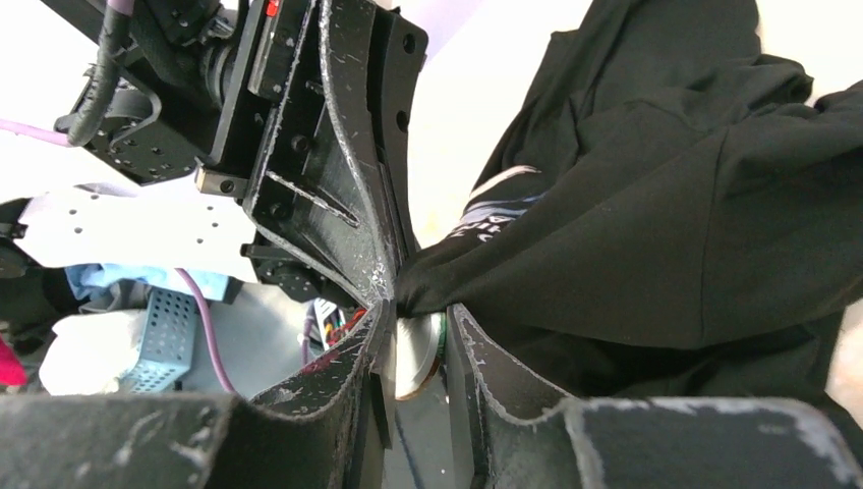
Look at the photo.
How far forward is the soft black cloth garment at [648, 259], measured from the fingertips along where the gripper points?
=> 1.8 inches
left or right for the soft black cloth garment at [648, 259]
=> right
